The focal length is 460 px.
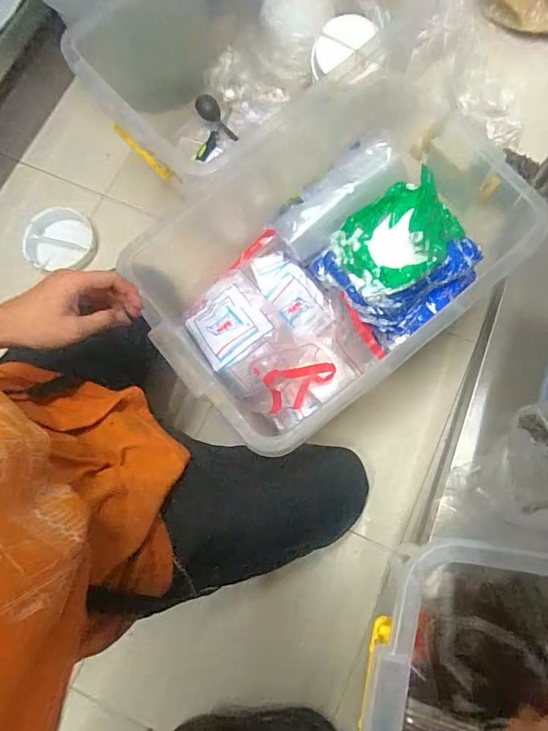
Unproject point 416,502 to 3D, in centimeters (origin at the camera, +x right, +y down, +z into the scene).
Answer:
(24.8, 23.5, 75.2)

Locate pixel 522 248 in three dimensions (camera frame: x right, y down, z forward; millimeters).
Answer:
(315, -147, 549)

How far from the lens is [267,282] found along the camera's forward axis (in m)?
0.788

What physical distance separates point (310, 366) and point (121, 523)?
313mm

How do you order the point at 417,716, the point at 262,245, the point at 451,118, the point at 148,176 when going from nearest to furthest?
the point at 417,716 → the point at 451,118 → the point at 262,245 → the point at 148,176

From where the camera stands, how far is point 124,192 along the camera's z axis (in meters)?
0.958

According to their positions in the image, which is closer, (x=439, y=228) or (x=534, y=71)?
(x=439, y=228)

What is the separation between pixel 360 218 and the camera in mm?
734

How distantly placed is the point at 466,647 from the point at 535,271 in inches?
21.80

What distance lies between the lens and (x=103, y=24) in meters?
0.912

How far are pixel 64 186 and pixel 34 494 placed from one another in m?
0.792

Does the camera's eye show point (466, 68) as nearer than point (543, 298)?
No

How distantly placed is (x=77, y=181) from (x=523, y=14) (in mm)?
998

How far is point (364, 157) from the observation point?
0.713 metres

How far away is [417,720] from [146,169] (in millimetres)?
969

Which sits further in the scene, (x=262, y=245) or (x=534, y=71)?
(x=534, y=71)

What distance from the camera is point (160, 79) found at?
96.0cm

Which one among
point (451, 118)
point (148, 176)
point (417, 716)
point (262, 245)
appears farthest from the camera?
point (148, 176)

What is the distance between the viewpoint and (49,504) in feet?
1.274

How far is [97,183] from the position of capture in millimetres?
972

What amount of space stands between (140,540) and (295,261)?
49.7 centimetres

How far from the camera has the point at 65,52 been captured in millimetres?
729

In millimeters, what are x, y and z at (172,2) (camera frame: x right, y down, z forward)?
(-176, -658, 869)
